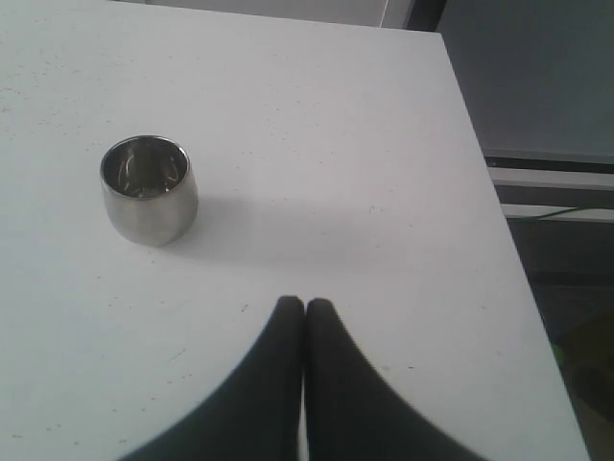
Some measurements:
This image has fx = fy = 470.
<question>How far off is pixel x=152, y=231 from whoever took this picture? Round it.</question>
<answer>Approx. 0.39 m.</answer>
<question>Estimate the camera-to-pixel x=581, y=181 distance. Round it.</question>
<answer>Approx. 1.44 m.</answer>
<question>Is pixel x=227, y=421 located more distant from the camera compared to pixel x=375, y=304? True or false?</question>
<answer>False.</answer>
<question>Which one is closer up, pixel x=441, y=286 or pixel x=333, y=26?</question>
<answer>Pixel x=441, y=286.</answer>
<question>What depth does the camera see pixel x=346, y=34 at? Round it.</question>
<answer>Approx. 0.65 m.</answer>
